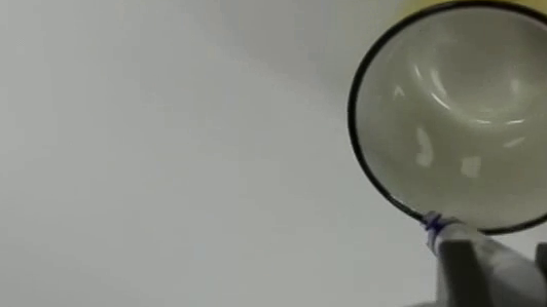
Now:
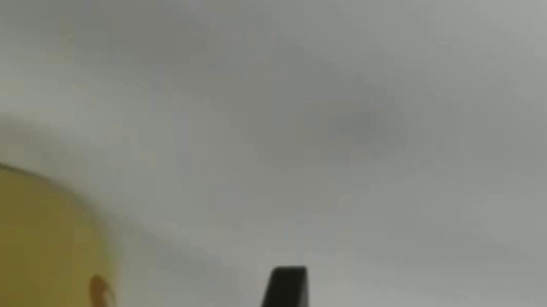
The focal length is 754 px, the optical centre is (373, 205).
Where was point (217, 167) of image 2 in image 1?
out of view
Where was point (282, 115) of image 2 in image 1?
out of view
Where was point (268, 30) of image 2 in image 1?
out of view
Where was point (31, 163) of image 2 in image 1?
out of view
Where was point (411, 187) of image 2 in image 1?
out of view
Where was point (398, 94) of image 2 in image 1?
out of view
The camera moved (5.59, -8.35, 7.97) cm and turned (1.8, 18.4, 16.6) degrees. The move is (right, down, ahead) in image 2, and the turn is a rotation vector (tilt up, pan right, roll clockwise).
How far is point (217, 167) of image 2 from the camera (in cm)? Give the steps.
Match in image 1: out of view, so can't triangulate
Depth by eye ≈ 26.2 cm
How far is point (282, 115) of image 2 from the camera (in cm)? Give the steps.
Match in image 1: out of view, so can't triangulate
Depth by eye ≈ 25.7 cm
